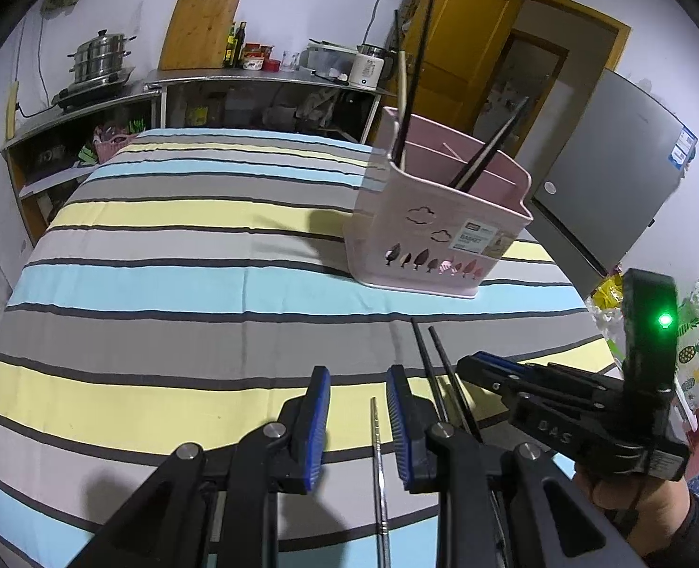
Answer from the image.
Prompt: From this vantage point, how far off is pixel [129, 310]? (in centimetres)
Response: Roughly 17.1 cm.

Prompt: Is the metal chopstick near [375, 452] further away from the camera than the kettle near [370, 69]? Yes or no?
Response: No.

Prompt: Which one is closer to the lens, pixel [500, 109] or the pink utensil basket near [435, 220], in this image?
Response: The pink utensil basket near [435, 220].

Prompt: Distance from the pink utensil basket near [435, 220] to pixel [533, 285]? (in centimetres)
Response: Roughly 23.0 cm.

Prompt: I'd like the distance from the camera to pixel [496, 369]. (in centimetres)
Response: Roughly 17.6 cm.

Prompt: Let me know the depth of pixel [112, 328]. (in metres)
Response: Roughly 0.157 m.

